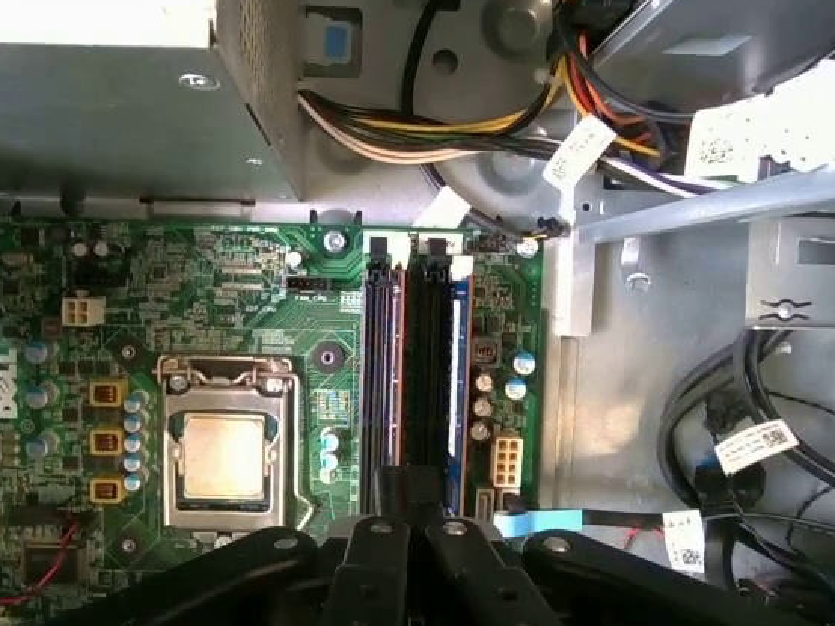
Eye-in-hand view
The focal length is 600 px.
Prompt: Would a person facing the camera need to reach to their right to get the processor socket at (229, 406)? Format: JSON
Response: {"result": "yes"}

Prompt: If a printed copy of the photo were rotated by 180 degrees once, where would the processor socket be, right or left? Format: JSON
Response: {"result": "right"}

